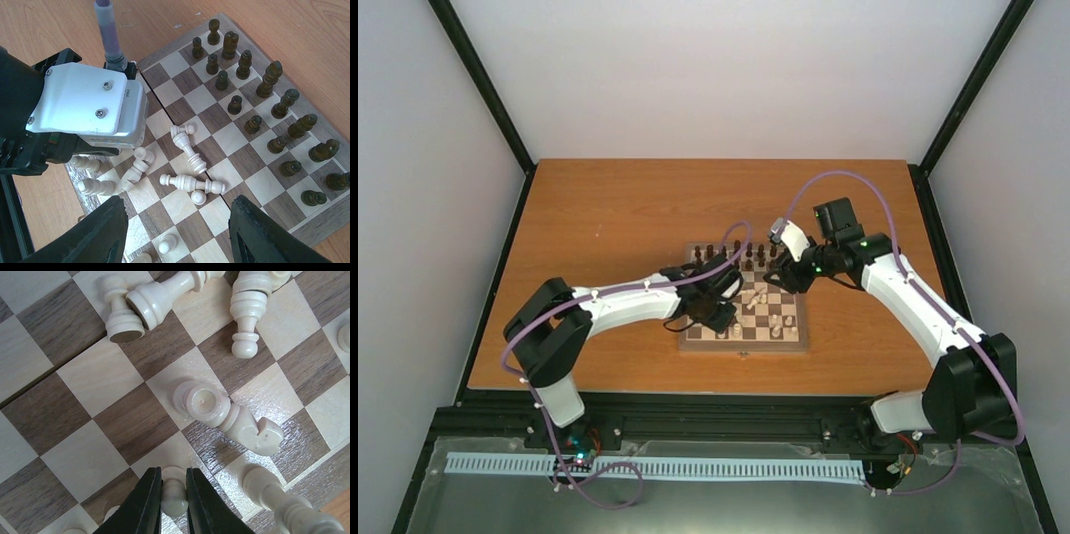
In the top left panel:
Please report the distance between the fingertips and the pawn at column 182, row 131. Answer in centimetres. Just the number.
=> 15
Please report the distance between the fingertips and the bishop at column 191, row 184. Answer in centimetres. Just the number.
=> 13
